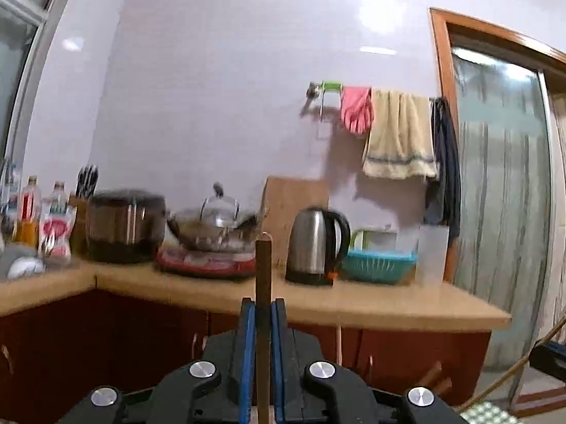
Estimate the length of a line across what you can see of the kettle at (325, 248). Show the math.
Physical span ≈ 17.5 cm
Edges: (289, 241), (346, 253)
Apparent span = √((346 - 289)² + (253 - 241)²) = 58 px
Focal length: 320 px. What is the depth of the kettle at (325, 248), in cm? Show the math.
Depth = focal length · physical span / apparent span = 320 · 17.5 / 58 = 96.6 cm
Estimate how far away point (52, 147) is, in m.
1.177
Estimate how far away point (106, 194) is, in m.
0.920
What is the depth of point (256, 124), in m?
1.295
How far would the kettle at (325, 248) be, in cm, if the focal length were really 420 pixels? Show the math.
Depth = focal length · physical span / apparent span = 420 · 17.5 / 58 = 126.7 cm
